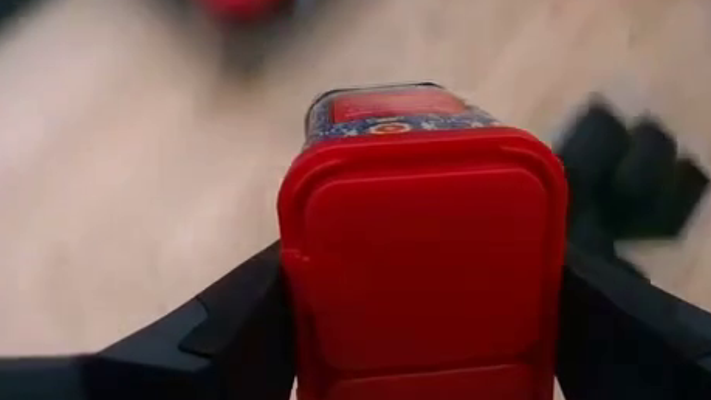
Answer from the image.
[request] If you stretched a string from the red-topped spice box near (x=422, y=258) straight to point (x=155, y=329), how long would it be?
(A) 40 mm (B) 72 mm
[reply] (A)
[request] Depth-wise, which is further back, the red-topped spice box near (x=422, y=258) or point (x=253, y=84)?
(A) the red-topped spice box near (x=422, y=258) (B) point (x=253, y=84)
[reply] (B)
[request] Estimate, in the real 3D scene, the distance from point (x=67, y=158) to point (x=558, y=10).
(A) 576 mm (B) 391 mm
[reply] (B)
